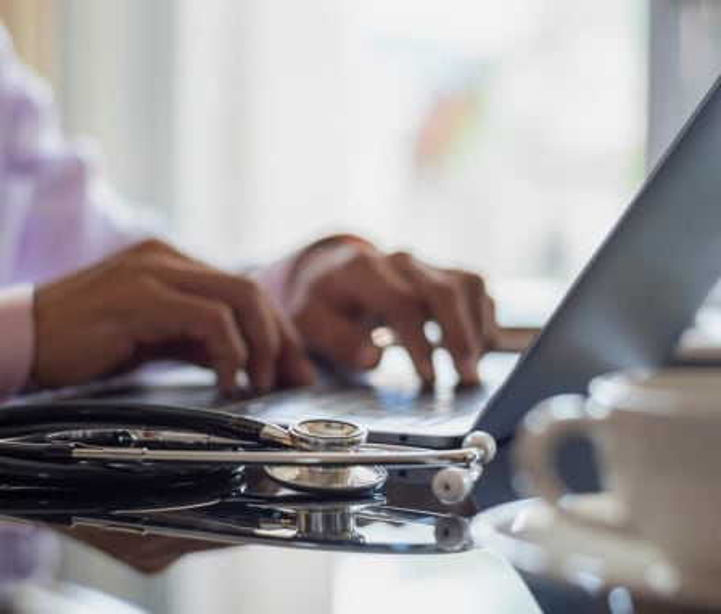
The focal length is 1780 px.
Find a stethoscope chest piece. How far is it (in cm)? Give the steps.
Pixel: (329, 474)
Edge pixels: (266, 466), (387, 471)
Size in the image = √((387 - 266)² + (471 - 466)²) = 121 px
Actual size ≈ 4.5 cm
Distance = focal length × actual size / size in the image = 1780 × 4.5 / 121 = 66.2 cm
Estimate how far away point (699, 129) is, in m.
0.694
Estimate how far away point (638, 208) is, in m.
0.722
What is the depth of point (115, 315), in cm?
96.0
